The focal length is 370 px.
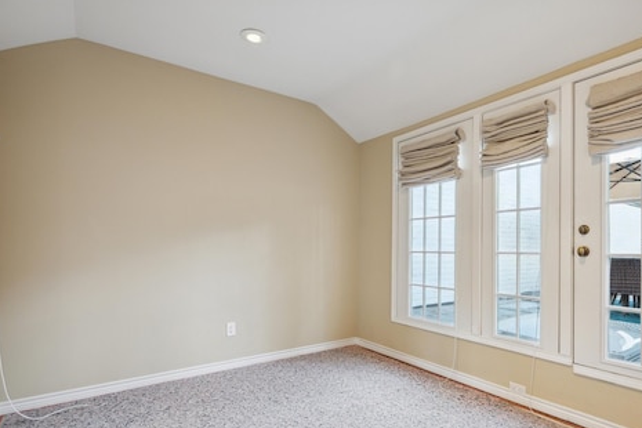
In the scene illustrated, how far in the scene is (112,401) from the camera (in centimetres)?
253

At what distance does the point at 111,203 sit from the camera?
2.81 meters

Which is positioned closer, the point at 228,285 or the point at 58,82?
the point at 58,82

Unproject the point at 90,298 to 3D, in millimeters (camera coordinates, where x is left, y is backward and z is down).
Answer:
(1602, -2678, 607)

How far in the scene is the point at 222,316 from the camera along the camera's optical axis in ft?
10.3

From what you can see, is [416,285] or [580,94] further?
[416,285]

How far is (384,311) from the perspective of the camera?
3.63 meters

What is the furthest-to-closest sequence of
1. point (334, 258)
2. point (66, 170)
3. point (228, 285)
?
point (334, 258) → point (228, 285) → point (66, 170)

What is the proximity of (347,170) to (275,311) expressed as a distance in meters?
1.64

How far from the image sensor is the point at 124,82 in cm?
295

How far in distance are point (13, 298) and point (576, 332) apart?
138 inches

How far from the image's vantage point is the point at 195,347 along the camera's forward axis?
3.01 metres

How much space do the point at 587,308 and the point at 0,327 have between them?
3.60 m

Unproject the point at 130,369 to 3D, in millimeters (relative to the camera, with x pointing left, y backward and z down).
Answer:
(1392, -2753, 1153)

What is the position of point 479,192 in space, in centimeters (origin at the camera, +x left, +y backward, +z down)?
(-121, -280, -15)

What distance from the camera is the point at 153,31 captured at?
272 cm

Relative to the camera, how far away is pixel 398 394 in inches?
102

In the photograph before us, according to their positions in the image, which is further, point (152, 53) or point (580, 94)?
point (152, 53)

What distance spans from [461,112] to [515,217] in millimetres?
968

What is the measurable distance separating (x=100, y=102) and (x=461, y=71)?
260 centimetres

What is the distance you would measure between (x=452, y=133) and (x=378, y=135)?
3.10 feet

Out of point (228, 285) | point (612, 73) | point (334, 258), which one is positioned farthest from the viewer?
point (334, 258)

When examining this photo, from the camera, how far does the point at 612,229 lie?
82.0 inches
